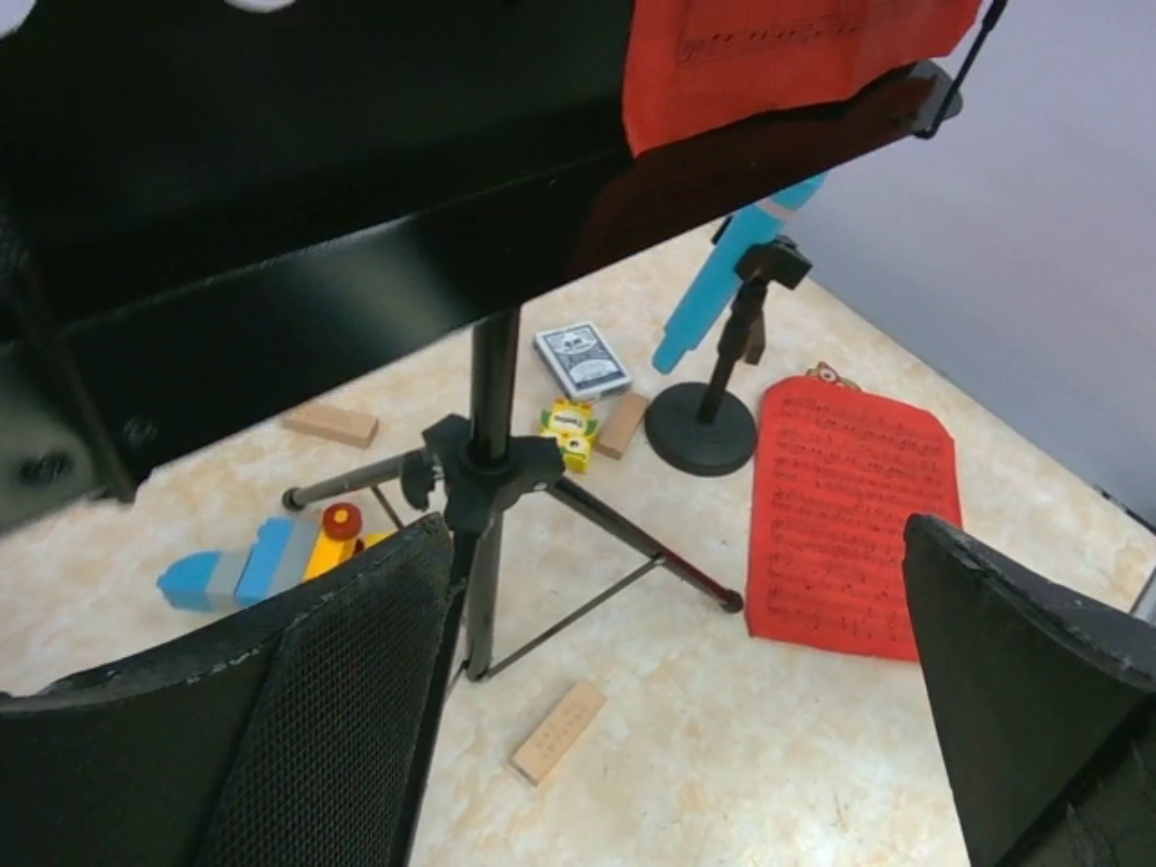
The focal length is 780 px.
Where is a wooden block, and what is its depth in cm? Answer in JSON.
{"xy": [566, 723], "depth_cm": 54.9}
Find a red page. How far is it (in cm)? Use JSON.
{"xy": [858, 456], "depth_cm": 78.2}
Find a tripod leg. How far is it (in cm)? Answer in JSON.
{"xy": [571, 495], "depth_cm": 41.8}
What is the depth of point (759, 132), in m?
0.257
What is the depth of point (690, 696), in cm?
59.4
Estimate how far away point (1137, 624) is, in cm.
9.3
